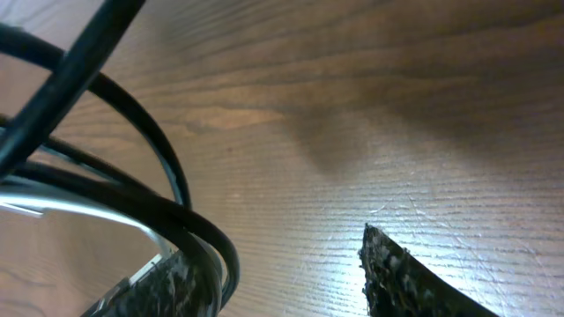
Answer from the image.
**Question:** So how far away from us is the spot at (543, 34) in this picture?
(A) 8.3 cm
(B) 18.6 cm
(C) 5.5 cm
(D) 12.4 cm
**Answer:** D

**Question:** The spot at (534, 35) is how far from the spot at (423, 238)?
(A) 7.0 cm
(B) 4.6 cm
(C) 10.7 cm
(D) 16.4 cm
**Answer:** C

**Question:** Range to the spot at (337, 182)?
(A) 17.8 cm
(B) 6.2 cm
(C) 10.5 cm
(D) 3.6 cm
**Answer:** A

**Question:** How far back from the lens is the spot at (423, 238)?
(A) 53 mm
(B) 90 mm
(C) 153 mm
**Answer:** C

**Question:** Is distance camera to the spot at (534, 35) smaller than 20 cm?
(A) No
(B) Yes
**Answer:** B

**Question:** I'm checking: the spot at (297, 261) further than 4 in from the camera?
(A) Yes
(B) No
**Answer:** A

